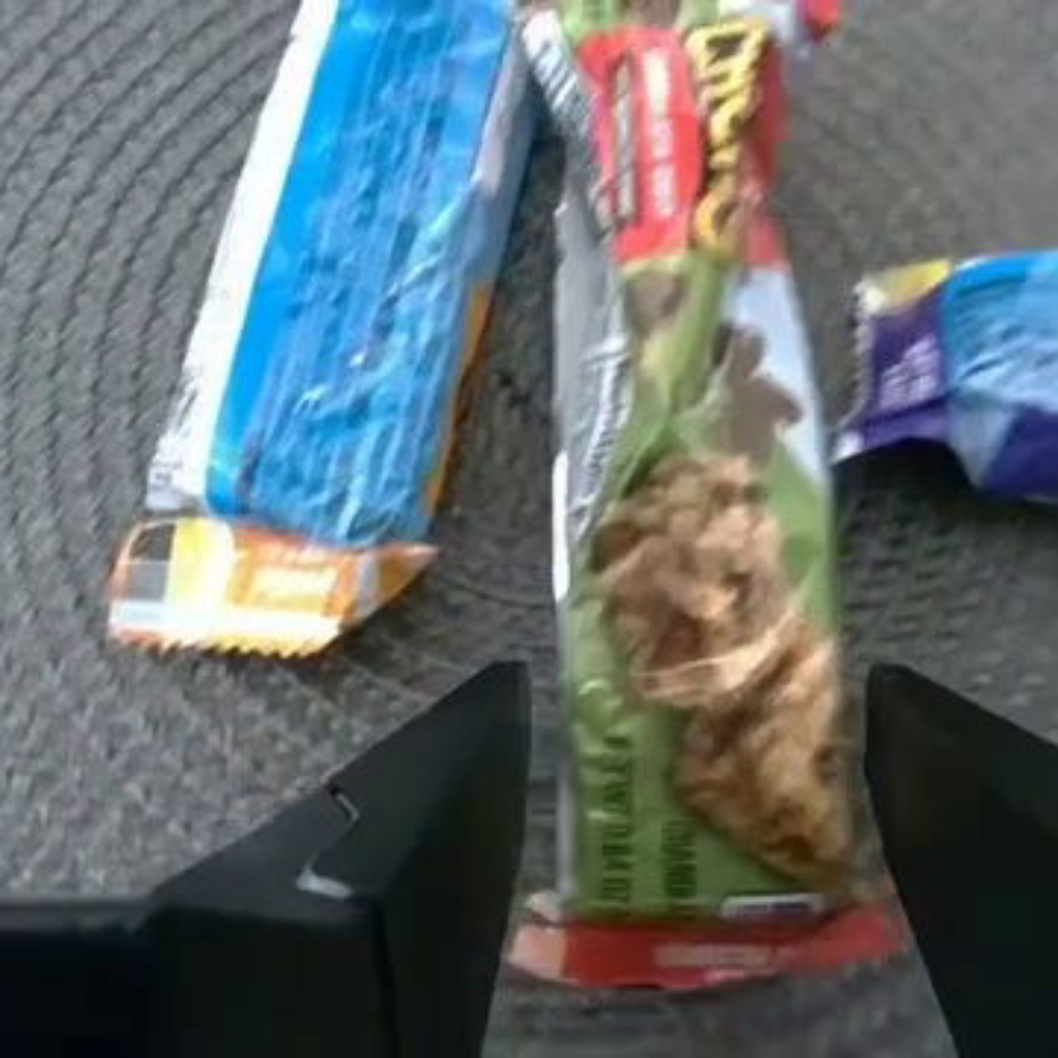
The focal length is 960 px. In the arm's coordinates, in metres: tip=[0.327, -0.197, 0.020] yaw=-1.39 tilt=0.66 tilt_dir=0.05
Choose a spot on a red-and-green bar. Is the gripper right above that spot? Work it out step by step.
Red-and-green bar: at (697, 474)
Spot straight below the gripper: (699, 703)
Error right in the image ≈ -0.002 m
Error up in the image ≈ 0.025 m
Image right, in the arm's axes = (cos(yaw), sin(yaw)) = (cos(-1.39), sin(-1.39)) = (0.180, -0.984)
Image up, in the arm's axes = (-sin(yaw), cos(yaw)) = (0.984, 0.180)
Move = error right · image right + error up · image up = -0.002 · (0.180, -0.984) + 0.025 · (0.984, 0.180) = (0.024, 0.006) m
Goal = tip + move = (0.327, -0.197) + (0.024, 0.006) = (0.351, -0.191) m
Distance to move = √(0.024² + 0.006²) = 0.025 m
Lined up (within 0.02 m)? 0.025 ≥ 0.02, so no
